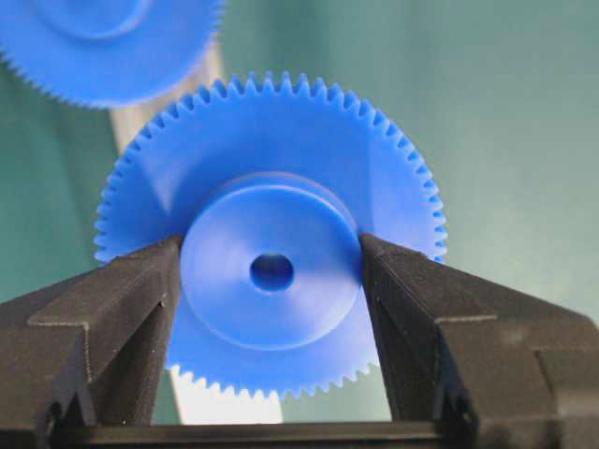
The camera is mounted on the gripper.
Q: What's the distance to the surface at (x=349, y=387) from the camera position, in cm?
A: 41.3 cm.
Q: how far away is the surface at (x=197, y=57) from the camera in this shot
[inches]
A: 11.7 in.
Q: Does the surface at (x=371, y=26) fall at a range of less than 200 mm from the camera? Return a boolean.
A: False
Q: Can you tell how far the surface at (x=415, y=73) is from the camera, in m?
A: 0.350 m.
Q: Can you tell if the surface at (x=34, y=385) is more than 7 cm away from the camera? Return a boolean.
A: True
